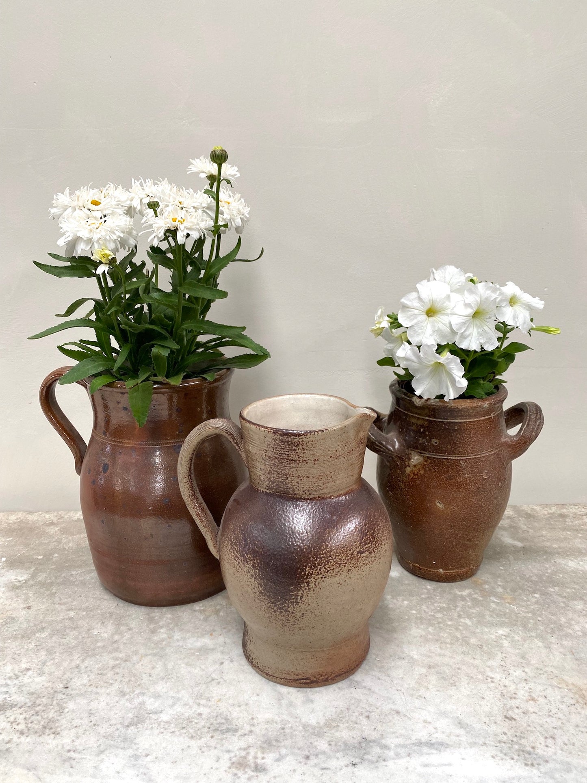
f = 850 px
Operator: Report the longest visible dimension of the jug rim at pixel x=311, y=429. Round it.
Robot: About 11 cm.
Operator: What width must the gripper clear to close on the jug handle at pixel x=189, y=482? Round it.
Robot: About 6 cm.
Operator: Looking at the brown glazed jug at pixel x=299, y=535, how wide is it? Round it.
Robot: About 15 cm.
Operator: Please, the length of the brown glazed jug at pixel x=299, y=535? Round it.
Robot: About 24 cm.
